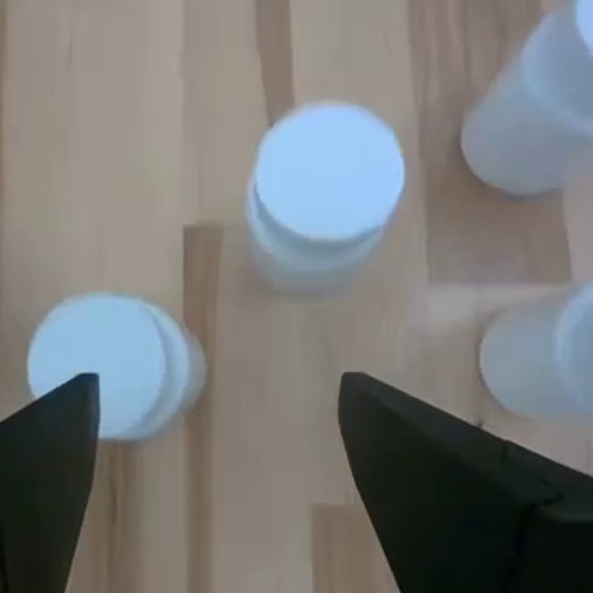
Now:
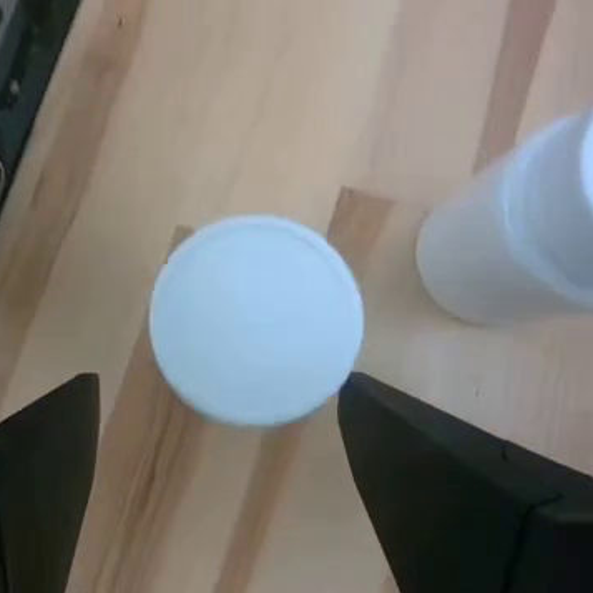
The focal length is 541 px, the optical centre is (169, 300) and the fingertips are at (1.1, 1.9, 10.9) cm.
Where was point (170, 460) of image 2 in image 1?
[123, 473]
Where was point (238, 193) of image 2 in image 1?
[109, 259]
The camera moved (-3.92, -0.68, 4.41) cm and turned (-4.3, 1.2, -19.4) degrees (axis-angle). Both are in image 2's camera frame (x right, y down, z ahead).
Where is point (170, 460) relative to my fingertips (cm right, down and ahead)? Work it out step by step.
Match in image 1: (123, 473)
Lens distortion: small
With the camera's turn undone = (123, 473) rotated by (4.3, -1.2, 19.4) degrees = (65, 404)
Parallax in x = 65 − 170 = -105 px
Pixels from centre = 65 − 169 = -104 px
Depth = (focal length × move right − pixels from centre × move ahead) / parallax = (541 × (-3.92) − (-104) × 4.41) / (-105) = (-2120.72 − (-458.64)) / (-105) = -1662.08 / (-105) = 15.8 cm
Right of the camera = (x − centre x) × depth / focal length = (170 − 169) × 15.8 / 541 = 0.0 cm
Down from the camera = (y − centre y) × depth / focal length = (460 − 300) × 15.8 / 541 = 4.7 cm
From the fingertips = (right, down, depth) − fingertips = (0.0, 4.7, 15.8) − (1.1, 1.9, 10.9) = (-1.1, 2.8, 4.9) cm
Between the fingers? no
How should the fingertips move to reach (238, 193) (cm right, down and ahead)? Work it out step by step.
Match in image 1: (109, 259)
Lens distortion: small
With the camera's turn undone = (109, 259) rotated by (4.3, -1.2, 19.4) degrees = (121, 199)
Parallax in x = 121 − 238 = -117 px
Pixels from centre = 121 − 169 = -48 px
Depth = (focal length × move right − pixels from centre × move ahead) / parallax = (541 × (-3.92) − (-48) × 4.41) / (-117) = (-2120.72 − (-211.68)) / (-117) = -1909.04 / (-117) = 16.3 cm
Right of the camera = (x − centre x) × depth / focal length = (238 − 169) × 16.3 / 541 = 2.1 cm
Down from the camera = (y − centre y) × depth / focal length = (193 − 300) × 16.3 / 541 = -3.2 cm
From the fingertips = (right, down, depth) − fingertips = (2.1, -3.2, 16.3) − (1.1, 1.9, 10.9) = (1.0, -5.1, 5.4) cm
Between the fingers? no
